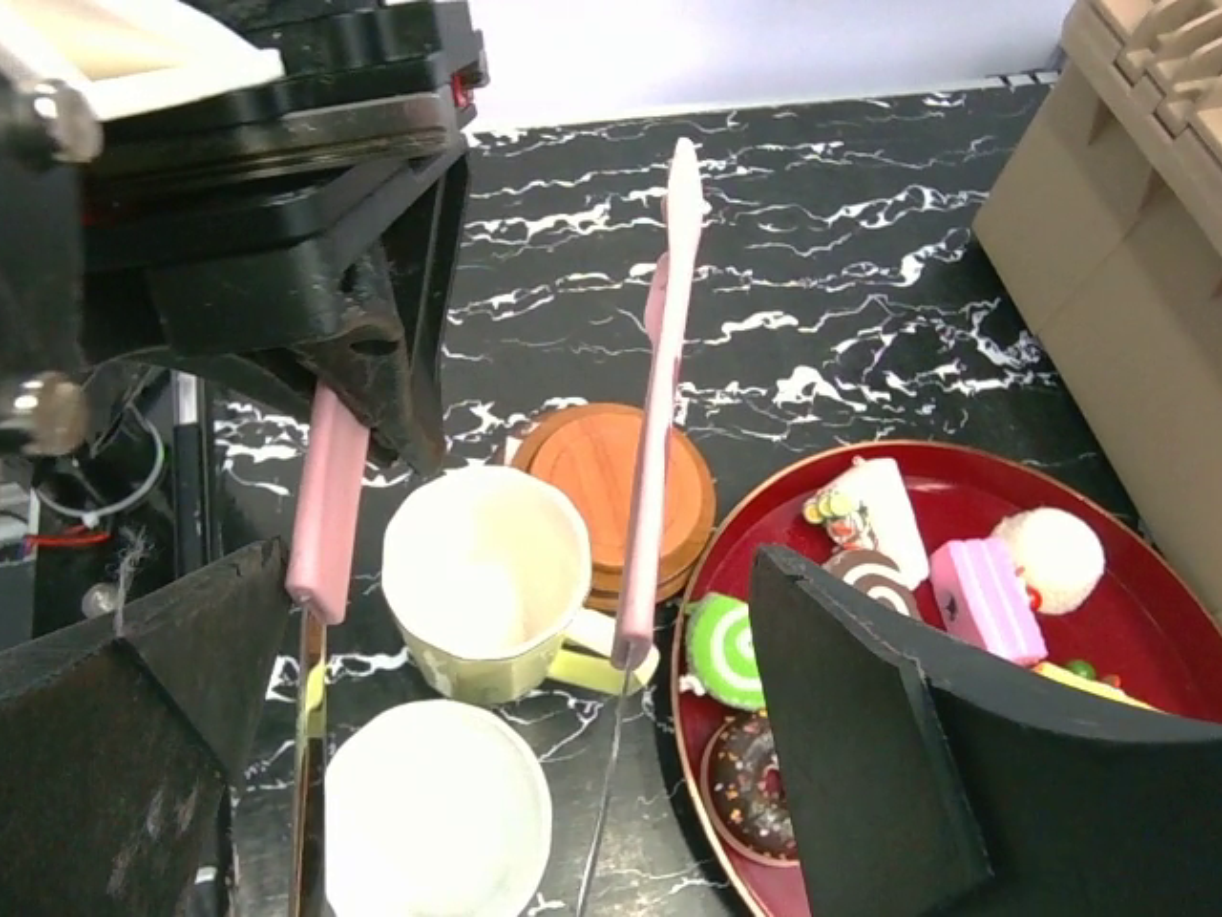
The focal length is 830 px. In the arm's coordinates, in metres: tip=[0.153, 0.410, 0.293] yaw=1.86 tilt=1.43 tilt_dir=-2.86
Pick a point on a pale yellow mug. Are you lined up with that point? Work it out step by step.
Pale yellow mug: pixel (489, 553)
Going straight down, the gripper lands at: (499, 779)
Offset right in the image ≈ -0.006 m
Offset up in the image ≈ 0.082 m
Image right, in the arm's axes = (cos(yaw), sin(yaw)) = (cos(1.86), sin(1.86)) = (-0.285, 0.958)
Image up, in the arm's axes = (-sin(yaw), cos(yaw)) = (-0.958, -0.285)
Move = offset right · image right + offset up · image up = -0.006 · (-0.285, 0.958) + 0.082 · (-0.958, -0.285) = (-0.077, -0.029) m
Goal = tip + move = (0.153, 0.410) + (-0.077, -0.029) = (0.076, 0.381) m
Distance to move = √((-0.077)² + (-0.029)²) = 0.082 m
Lined up (within 0.02 m)? 0.082 ≥ 0.02, so no
